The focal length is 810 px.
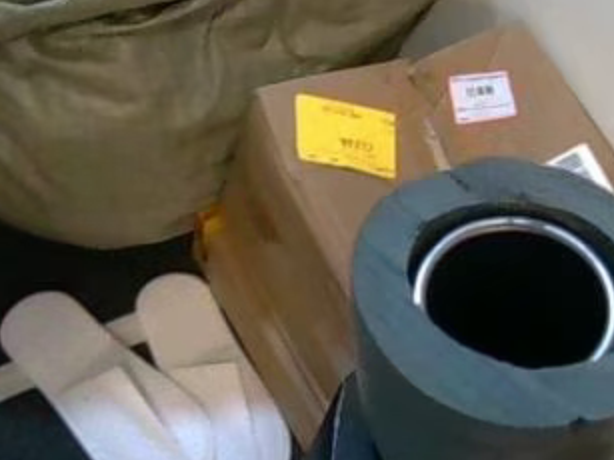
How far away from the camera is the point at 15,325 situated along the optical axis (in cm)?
89.6

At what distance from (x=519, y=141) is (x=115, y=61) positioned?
1.224 ft

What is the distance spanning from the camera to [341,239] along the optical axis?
2.217 ft

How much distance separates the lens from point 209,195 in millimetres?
857

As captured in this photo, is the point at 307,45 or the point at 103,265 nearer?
the point at 307,45

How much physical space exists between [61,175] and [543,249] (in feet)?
2.46

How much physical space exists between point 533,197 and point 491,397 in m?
0.02

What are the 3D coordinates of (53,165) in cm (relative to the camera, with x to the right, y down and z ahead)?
(-22.8, -5.9, 76.6)

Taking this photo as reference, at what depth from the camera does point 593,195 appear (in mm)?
74

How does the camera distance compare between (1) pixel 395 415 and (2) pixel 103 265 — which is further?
(2) pixel 103 265

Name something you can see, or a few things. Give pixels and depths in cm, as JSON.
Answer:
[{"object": "handle", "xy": [521, 337], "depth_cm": 7.3}]

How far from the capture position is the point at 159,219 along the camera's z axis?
0.86 meters

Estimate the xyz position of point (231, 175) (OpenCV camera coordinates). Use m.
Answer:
(-0.073, -0.054, 0.812)

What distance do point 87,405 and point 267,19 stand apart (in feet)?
1.45

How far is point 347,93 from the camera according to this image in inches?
28.65

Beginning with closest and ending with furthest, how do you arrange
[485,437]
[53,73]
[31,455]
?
[485,437]
[53,73]
[31,455]

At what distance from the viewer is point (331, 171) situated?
69.7 cm

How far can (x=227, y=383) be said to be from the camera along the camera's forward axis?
904mm
